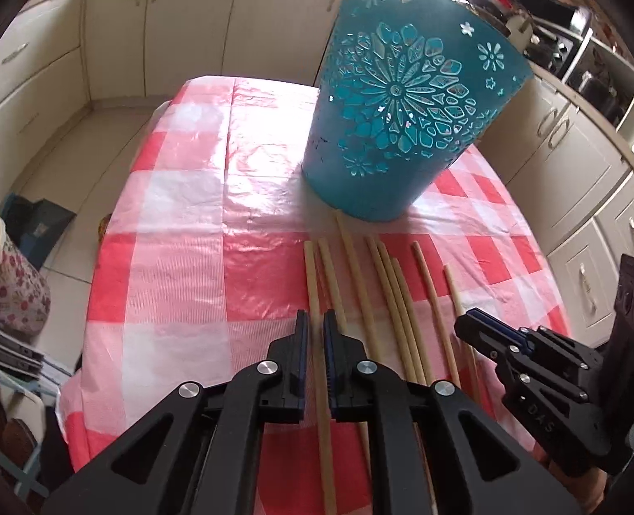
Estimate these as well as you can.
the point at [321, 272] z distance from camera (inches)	6.1
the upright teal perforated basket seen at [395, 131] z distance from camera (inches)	4.8
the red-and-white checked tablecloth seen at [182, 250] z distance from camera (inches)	5.2
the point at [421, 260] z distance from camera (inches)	7.2
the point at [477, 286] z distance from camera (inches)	7.6
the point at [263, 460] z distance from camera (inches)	3.5
